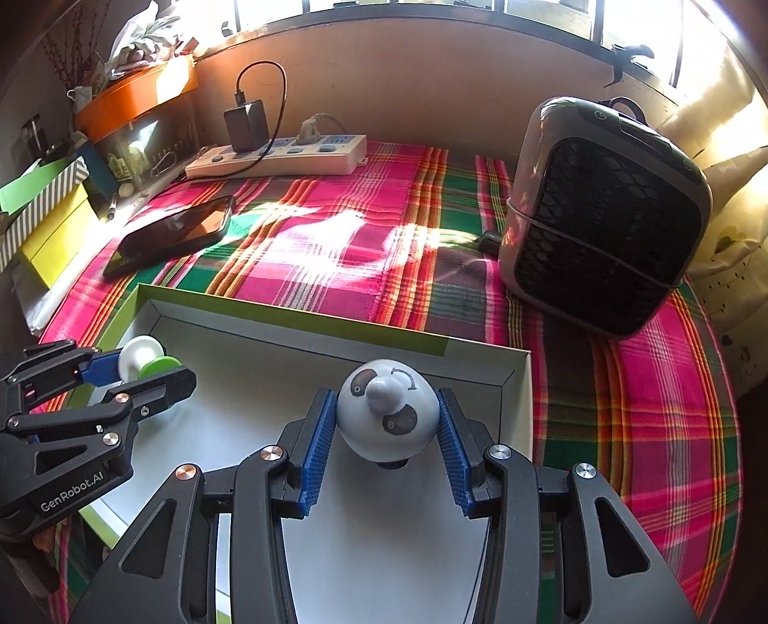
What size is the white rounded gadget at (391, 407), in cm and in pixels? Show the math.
Real span ≈ 4.0 cm
Edge pixels: (351, 448), (422, 376)
Span in the image = √((422 - 351)² + (448 - 376)²) = 101 px
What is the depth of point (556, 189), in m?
0.114
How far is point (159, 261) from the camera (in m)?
0.217
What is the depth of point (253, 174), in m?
0.304
